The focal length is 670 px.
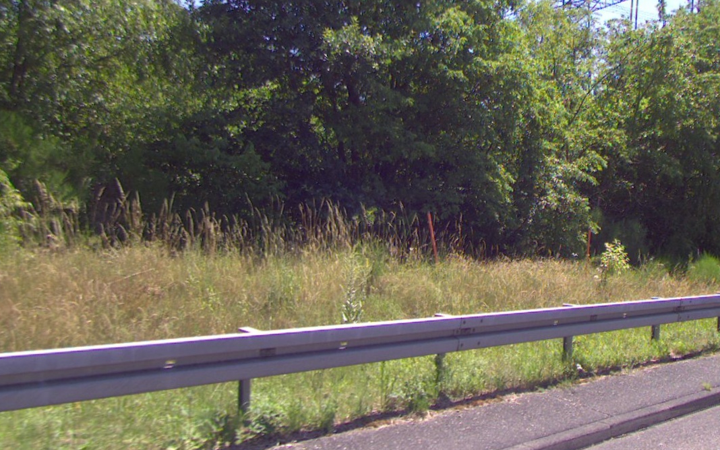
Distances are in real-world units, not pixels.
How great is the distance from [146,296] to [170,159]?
7289 millimetres

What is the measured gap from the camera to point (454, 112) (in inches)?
609

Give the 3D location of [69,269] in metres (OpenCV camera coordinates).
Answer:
(-3.47, 0.52, 8.27)

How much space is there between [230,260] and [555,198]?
10.5m

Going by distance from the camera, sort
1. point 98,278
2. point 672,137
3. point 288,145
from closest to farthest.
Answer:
point 98,278 → point 288,145 → point 672,137

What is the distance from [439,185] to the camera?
60.1ft

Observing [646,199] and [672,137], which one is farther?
[646,199]

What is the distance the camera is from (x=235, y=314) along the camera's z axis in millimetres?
8061

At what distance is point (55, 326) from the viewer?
6773 millimetres

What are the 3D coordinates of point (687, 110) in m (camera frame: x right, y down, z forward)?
(11.46, -3.86, 22.89)

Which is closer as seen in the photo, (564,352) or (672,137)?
(564,352)

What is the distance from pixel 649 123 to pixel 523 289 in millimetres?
16852

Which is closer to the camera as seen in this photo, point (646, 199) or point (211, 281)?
point (211, 281)

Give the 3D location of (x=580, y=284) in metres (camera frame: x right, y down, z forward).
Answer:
(4.45, 1.16, 13.21)

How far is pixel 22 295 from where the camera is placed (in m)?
7.52

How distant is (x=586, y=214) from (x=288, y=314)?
619 inches

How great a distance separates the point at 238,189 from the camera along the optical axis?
13.6 metres

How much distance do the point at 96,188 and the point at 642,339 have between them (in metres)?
9.16

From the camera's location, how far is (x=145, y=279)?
853 cm

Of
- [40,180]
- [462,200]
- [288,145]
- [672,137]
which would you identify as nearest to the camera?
[40,180]

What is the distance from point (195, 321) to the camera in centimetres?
786

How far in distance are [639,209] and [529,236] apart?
906cm

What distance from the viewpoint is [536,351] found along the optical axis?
7.14 m
